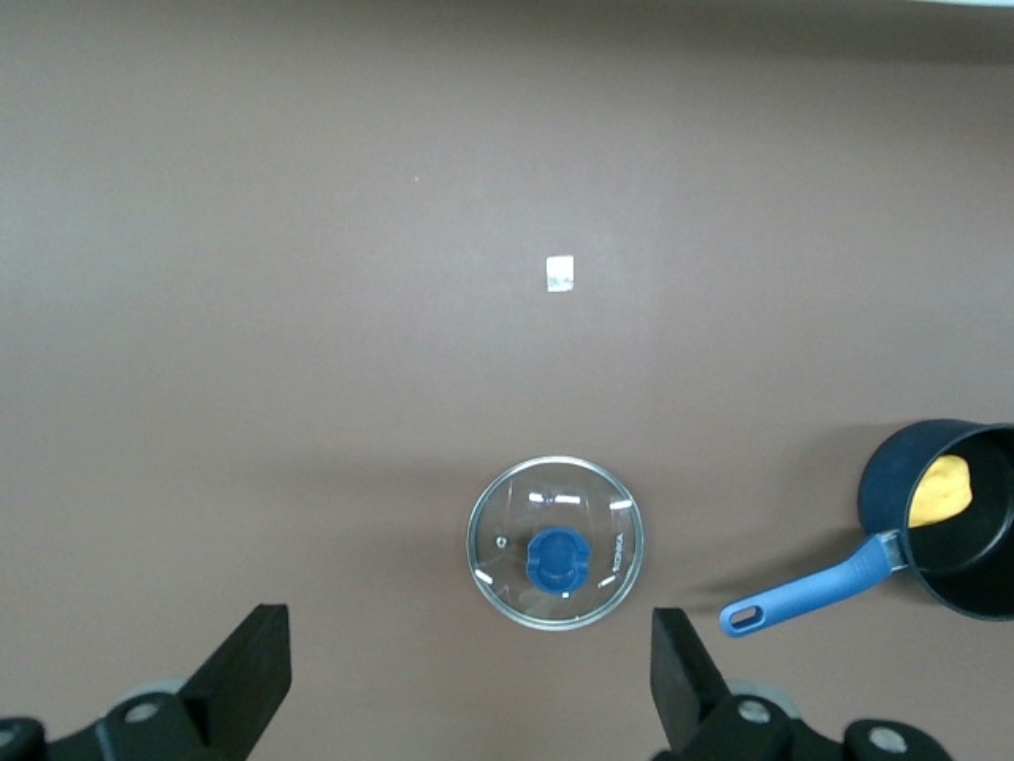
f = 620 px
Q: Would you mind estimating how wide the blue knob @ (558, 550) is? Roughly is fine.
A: Around 53 mm
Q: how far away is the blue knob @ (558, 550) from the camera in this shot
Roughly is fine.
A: Around 549 mm
